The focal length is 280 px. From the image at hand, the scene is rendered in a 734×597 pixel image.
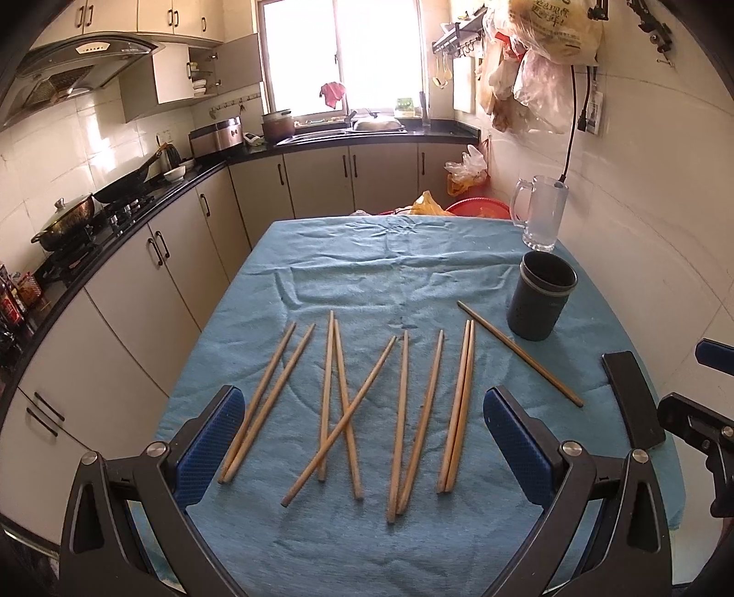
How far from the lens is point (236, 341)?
0.373 metres

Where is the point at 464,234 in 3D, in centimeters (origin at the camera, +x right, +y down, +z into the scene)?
(21.5, -15.4, 56.9)

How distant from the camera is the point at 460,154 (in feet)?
4.285

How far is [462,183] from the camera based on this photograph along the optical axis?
1198 mm

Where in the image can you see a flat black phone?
(633,400)

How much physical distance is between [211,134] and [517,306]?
1.695 metres

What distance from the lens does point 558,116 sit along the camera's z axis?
19.22 inches

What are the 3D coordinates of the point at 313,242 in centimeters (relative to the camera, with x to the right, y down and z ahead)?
(-10.8, -13.2, 57.2)

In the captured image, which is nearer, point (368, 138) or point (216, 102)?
point (368, 138)

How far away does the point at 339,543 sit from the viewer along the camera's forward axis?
18.1cm

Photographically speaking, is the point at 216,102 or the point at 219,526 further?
the point at 216,102

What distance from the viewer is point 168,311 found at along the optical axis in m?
0.978

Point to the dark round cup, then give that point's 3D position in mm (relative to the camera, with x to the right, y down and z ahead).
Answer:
(542, 296), at (216, -12, 295)

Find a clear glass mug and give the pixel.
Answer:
[542, 212]

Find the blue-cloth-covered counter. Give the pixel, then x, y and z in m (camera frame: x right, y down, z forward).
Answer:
(368,257), at (0.006, -0.088, 0.513)

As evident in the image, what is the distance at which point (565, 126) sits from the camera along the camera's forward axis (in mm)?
487

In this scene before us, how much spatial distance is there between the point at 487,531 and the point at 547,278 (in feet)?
1.069

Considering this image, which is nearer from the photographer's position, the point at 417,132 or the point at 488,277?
the point at 488,277

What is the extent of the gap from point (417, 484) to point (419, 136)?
59.33 inches

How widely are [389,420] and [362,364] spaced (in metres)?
0.081

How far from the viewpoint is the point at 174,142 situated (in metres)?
1.418
